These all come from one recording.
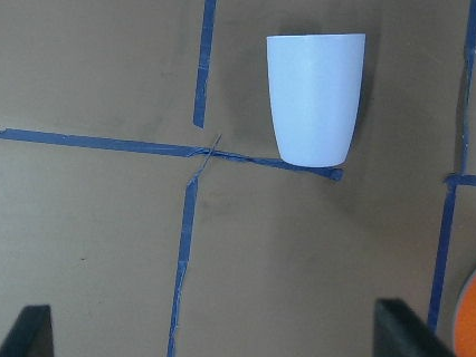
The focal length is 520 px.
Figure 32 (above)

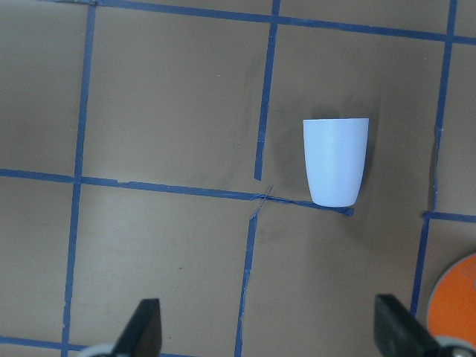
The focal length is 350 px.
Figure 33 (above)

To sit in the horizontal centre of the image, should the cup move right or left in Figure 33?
left
